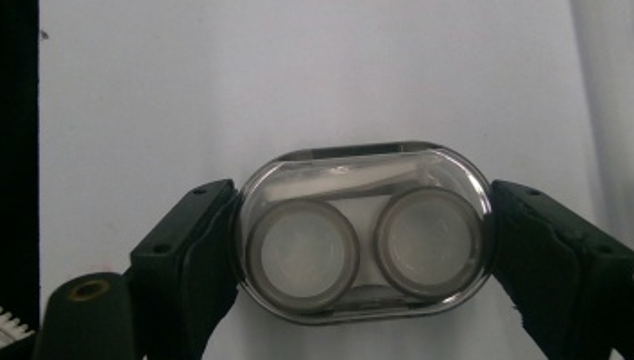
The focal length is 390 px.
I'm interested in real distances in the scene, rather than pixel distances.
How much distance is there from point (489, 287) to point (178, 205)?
0.09m

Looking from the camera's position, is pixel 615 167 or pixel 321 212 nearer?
pixel 321 212

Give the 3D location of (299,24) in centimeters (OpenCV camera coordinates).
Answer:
(-0.5, -4.8, 12.1)

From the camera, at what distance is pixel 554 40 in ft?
0.39

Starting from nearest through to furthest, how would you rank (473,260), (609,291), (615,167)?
(609,291) → (473,260) → (615,167)

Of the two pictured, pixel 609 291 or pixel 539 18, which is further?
pixel 539 18

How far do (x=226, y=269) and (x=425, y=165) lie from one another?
1.87 inches

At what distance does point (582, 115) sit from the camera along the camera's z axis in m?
0.12

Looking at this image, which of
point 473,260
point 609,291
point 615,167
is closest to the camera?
point 609,291

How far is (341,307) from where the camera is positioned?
0.262 feet

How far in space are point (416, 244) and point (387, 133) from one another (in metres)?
0.05

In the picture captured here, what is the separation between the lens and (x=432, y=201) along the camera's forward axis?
0.08 metres

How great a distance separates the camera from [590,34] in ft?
0.39

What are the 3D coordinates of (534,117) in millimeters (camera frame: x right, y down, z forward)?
(66, -19, 117)

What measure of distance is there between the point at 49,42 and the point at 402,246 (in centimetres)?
12.2

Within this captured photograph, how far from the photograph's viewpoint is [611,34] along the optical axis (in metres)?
0.12

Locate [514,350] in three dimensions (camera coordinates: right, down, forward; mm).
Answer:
(57, 49, 110)

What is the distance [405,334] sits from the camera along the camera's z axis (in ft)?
0.36

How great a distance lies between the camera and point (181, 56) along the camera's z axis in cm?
12.0

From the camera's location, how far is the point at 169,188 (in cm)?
11.6

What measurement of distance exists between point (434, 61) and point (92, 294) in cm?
10.7

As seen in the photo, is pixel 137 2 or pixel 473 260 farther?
pixel 137 2

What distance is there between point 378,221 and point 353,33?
0.220 ft
